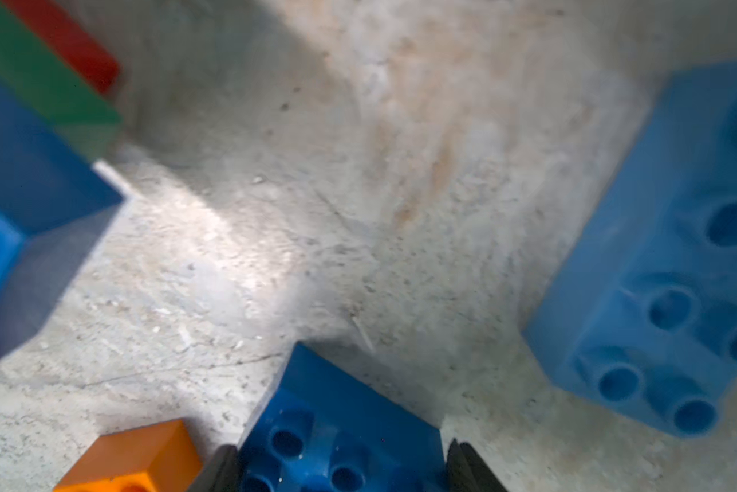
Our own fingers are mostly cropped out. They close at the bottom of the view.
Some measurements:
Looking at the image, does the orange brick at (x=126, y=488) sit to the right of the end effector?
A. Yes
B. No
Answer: B.
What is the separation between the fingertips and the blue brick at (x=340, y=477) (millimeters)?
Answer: 5 millimeters
